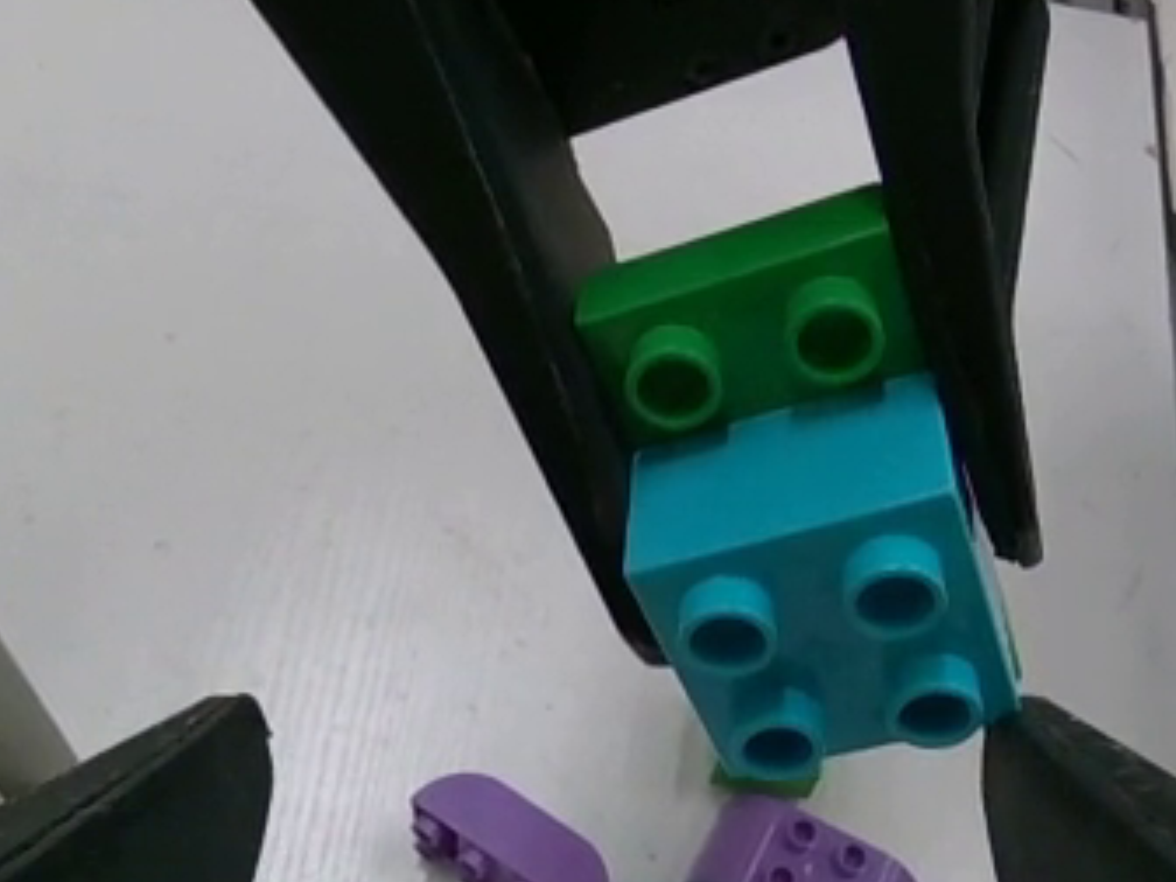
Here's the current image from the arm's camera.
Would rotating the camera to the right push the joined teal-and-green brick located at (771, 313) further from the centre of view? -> no
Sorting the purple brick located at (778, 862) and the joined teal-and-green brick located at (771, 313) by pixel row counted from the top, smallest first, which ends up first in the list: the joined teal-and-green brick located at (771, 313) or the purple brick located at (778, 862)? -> the joined teal-and-green brick
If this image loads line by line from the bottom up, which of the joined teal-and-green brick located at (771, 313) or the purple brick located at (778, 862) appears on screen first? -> the purple brick
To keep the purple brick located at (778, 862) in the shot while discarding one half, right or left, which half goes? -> left
